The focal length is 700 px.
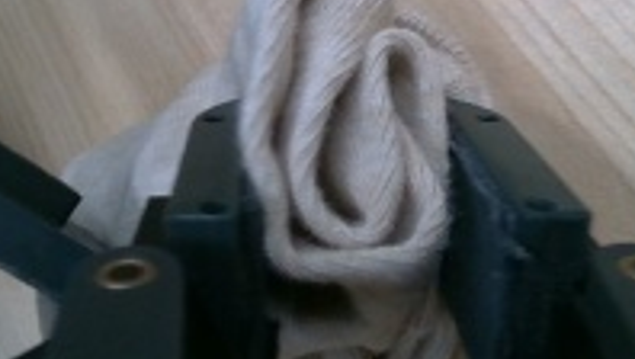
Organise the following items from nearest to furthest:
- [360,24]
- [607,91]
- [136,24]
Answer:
1. [360,24]
2. [607,91]
3. [136,24]

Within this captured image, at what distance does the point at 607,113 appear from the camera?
0.348ft

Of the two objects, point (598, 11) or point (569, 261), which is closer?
point (569, 261)

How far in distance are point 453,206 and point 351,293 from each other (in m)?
0.01

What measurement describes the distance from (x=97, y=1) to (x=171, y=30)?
2.6cm

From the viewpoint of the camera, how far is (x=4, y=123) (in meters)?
0.17

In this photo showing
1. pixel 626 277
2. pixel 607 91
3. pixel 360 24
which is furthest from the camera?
pixel 607 91

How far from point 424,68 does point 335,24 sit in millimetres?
12

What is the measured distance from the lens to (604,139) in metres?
0.10

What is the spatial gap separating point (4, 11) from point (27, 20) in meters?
0.01

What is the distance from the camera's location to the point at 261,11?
0.09 metres

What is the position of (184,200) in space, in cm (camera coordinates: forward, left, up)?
(6.8, 1.3, -0.2)

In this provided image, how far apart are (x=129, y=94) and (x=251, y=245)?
0.09 meters

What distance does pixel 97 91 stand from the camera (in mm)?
154

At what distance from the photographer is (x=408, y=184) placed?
8.0cm

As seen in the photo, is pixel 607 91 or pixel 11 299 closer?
pixel 607 91

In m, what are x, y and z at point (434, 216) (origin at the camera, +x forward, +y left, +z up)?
(0.078, -0.013, -0.004)

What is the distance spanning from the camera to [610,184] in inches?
4.09

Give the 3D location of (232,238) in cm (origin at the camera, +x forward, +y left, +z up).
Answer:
(6.6, 0.8, -0.5)

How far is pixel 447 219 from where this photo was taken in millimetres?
79

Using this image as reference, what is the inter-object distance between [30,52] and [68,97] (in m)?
0.02

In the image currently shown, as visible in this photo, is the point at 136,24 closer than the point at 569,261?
No

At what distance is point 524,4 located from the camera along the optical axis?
115 millimetres
